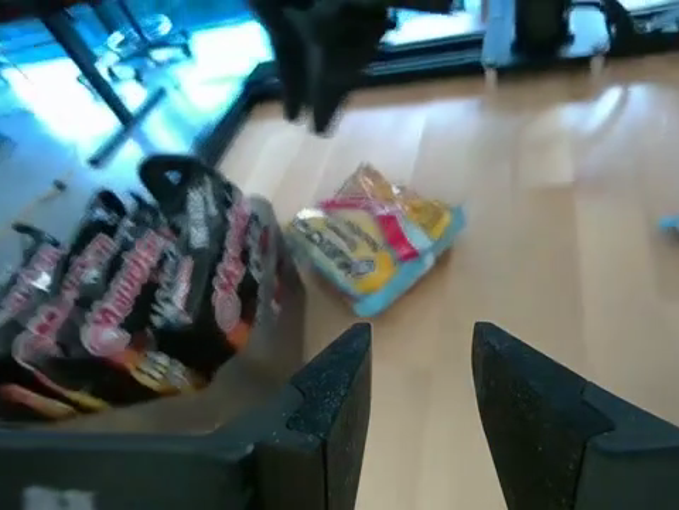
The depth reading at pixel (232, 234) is 276 millimeters.
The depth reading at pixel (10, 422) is 294 millimeters.
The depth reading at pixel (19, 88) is 3695 millimeters.
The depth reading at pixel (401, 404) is 286 millimeters.
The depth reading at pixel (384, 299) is 327 millimeters.
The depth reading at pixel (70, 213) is 2354 millimeters.
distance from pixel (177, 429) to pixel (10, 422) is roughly 97 millimeters
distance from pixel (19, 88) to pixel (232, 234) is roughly 4348 millimeters
